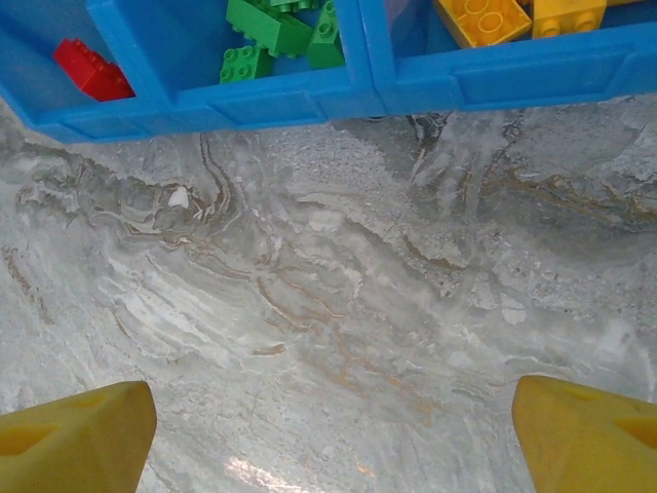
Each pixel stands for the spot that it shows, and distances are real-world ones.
how far is it pixel x=513, y=95 to pixel x=441, y=381
15.5 cm.
What's the depth of the table at x=329, y=258 in this frame?
25.9 cm.
Are the camera and pixel x=516, y=411 less than 4 cm apart? Answer yes or no.
No.
Distance from camera: which is greater, pixel x=553, y=151 or pixel x=35, y=28?
Pixel x=35, y=28.
depth of pixel x=298, y=91
23.1 cm.
Report the depth value at pixel x=441, y=381.
21.6 cm.
